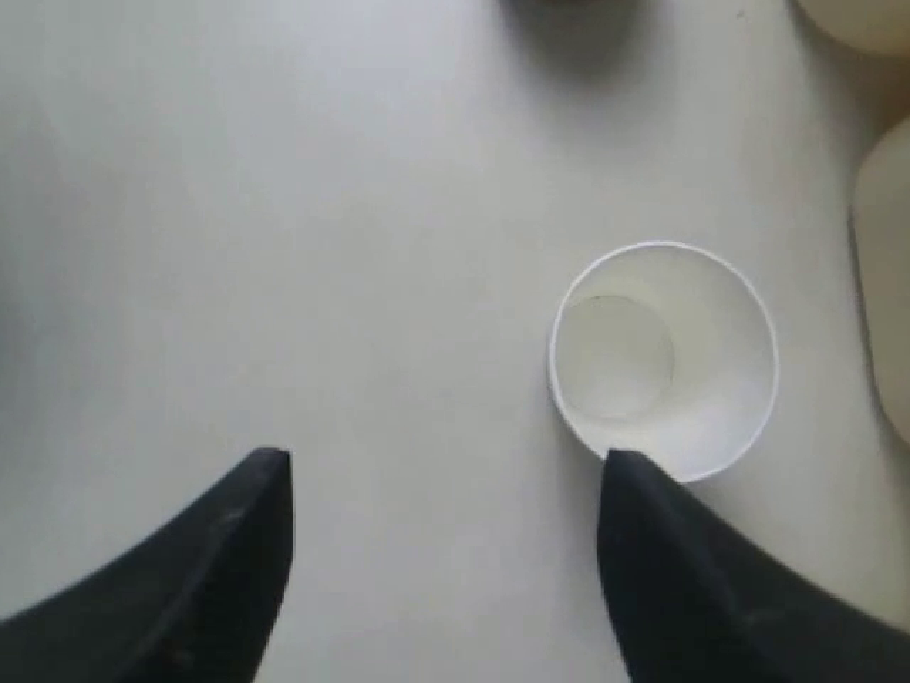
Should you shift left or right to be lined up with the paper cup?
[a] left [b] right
b

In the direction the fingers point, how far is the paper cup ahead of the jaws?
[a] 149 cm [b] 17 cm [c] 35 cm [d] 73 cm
b

